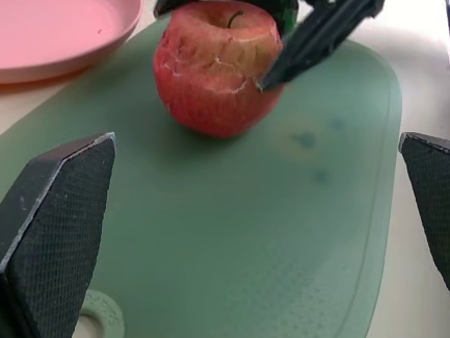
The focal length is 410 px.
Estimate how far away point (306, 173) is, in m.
0.235
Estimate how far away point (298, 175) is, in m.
0.233
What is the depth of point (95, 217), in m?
0.088
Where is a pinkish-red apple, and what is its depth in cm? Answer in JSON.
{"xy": [216, 69], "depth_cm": 20.5}
